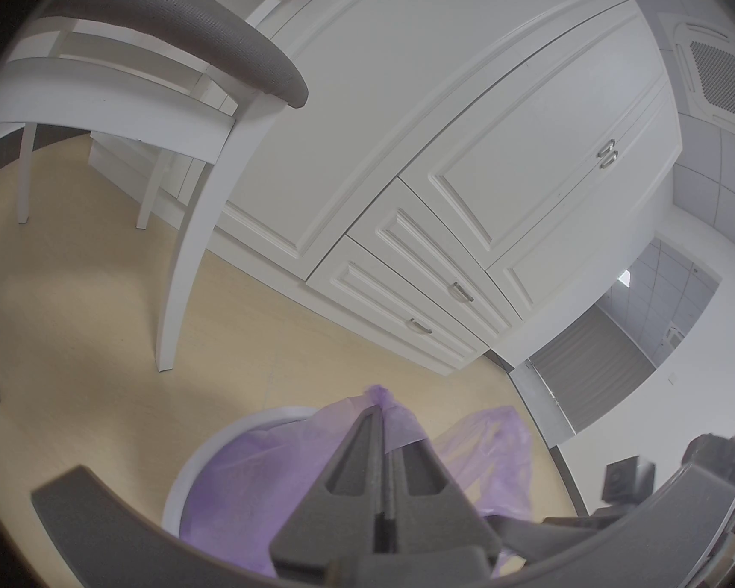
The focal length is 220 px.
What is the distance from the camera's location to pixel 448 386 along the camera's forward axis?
3.115 ft

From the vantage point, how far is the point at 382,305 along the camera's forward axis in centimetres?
68.3

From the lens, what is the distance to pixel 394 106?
0.370 meters

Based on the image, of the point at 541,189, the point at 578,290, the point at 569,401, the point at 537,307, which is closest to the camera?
the point at 541,189

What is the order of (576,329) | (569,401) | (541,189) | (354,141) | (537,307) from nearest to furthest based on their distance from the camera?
(354,141) < (541,189) < (537,307) < (569,401) < (576,329)

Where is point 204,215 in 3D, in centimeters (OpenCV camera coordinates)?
(-14.6, -7.0, 16.8)

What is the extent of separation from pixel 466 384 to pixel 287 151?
1.285 meters

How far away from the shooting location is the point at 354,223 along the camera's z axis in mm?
521

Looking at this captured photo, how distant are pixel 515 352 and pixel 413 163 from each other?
2242mm

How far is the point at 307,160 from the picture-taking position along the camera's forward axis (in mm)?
427

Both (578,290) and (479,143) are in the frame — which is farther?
(578,290)

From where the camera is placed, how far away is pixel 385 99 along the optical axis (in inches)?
14.20

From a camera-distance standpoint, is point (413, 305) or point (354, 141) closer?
point (354, 141)

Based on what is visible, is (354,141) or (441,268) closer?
(354,141)

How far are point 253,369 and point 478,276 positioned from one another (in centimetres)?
65.9

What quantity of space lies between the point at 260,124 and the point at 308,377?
0.489m

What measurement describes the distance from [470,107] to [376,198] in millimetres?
306

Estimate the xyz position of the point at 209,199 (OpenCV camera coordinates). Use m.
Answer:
(-0.137, -0.081, 0.160)

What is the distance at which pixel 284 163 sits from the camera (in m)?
0.424

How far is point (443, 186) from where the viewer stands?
1.574ft

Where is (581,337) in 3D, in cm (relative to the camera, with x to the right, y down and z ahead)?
(600.8, 121.7, 450.7)

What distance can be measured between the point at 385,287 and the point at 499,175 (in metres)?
0.435

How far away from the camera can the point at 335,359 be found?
60.6 centimetres
